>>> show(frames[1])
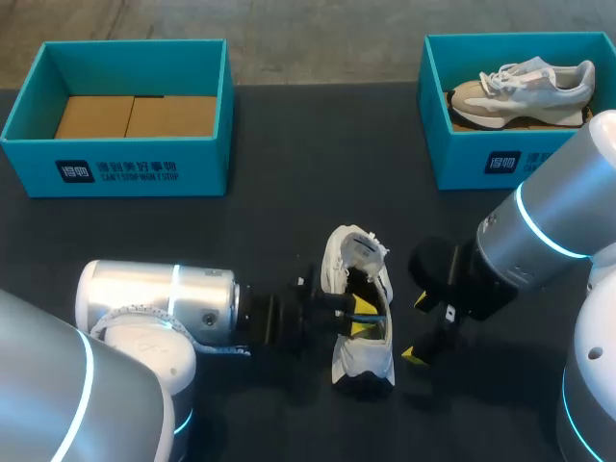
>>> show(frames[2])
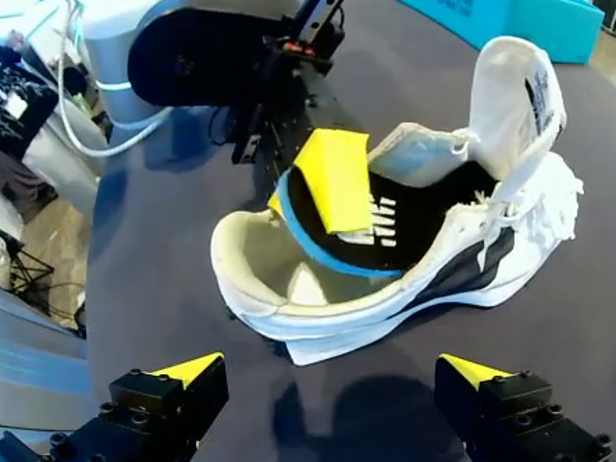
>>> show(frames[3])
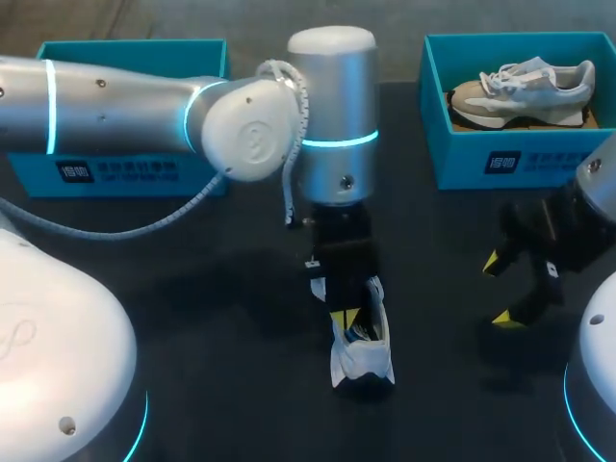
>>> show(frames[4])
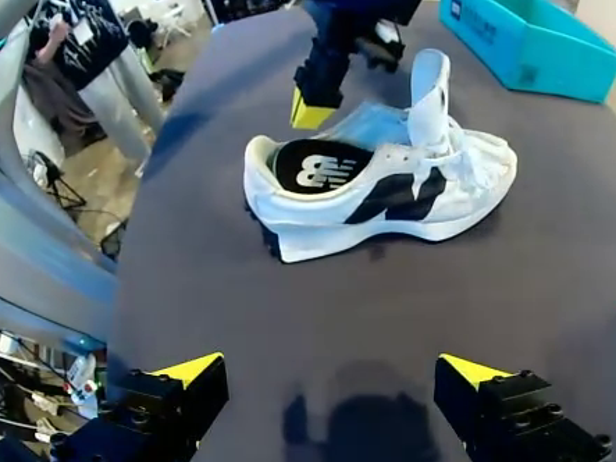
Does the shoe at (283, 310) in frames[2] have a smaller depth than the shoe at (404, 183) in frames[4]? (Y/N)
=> Y.
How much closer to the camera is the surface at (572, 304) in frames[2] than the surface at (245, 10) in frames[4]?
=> 272.4 cm.
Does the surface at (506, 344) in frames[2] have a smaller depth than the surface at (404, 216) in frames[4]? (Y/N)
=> Y.
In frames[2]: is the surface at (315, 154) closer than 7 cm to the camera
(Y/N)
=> N.
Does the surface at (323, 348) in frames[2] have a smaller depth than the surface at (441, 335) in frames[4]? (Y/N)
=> Y.
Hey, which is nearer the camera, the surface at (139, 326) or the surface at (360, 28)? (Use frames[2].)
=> The surface at (139, 326).
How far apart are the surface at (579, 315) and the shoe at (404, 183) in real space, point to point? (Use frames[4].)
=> 24.8 cm.
